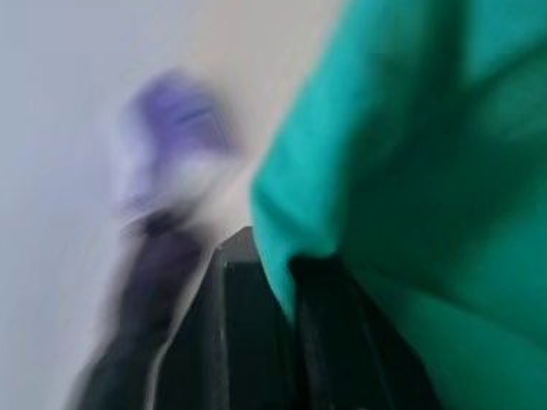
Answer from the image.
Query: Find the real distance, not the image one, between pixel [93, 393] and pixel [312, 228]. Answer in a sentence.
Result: The distance separating pixel [93, 393] and pixel [312, 228] is roughly 43.2 cm.
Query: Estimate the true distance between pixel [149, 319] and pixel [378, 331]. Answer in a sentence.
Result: As the crow flies, pixel [149, 319] to pixel [378, 331] is 42.6 cm.
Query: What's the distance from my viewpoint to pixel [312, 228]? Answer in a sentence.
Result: The camera is separated from pixel [312, 228] by 7.6 cm.
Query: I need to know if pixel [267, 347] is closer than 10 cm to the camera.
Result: yes
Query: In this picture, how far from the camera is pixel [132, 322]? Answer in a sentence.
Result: The picture puts pixel [132, 322] at a depth of 46.2 cm.
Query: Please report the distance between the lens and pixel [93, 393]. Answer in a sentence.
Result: Judging by eye, pixel [93, 393] is 45.1 cm from the camera.
